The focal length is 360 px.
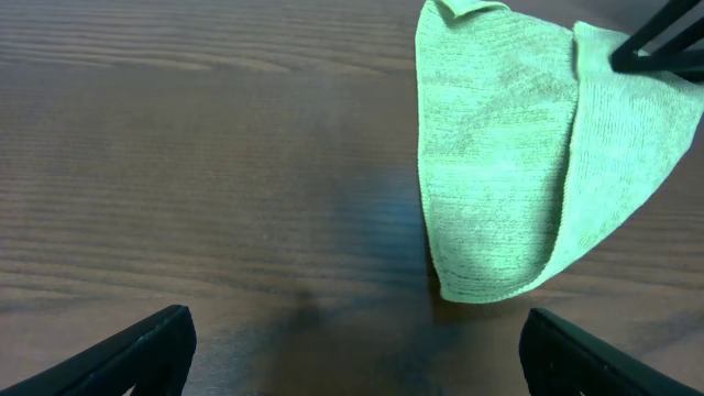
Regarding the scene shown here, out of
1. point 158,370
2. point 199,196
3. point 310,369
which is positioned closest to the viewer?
point 158,370

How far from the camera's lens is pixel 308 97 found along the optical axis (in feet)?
0.88

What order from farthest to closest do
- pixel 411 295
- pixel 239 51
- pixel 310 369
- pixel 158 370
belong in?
pixel 239 51, pixel 411 295, pixel 310 369, pixel 158 370

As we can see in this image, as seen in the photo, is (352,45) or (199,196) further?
(352,45)

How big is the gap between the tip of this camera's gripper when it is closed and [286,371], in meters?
0.10

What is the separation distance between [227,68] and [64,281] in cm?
18.1

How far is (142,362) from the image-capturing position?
7.5 centimetres

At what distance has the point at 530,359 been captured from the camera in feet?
0.30

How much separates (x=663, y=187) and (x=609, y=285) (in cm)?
9.3

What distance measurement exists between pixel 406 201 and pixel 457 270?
0.05 m

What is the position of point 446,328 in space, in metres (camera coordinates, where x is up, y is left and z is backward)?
(-0.067, -0.047, -0.184)

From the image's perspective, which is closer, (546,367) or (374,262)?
(546,367)

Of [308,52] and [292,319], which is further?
[308,52]

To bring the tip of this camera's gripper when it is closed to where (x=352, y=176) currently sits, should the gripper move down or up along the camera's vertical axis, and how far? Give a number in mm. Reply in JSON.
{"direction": "up", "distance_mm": 48}

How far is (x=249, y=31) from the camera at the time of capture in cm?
30.6

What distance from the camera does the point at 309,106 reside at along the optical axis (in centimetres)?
26.3

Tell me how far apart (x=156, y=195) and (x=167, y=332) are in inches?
6.22

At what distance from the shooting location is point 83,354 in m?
0.07

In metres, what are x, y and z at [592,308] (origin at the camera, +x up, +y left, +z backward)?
(-0.060, -0.129, -0.192)

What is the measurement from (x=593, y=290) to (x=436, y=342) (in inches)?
3.79

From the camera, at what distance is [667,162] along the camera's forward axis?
0.696 feet

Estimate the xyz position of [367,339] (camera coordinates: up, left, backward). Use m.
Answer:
(-0.071, -0.006, -0.180)

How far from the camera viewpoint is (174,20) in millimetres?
310

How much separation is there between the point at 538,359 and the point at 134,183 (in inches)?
9.14

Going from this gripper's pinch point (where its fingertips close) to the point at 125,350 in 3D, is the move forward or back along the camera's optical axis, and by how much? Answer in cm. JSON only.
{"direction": "back", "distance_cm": 2.5}

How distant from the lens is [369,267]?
0.655 feet

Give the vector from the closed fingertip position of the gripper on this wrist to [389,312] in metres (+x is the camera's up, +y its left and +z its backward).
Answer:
(-0.026, -0.019, -0.092)
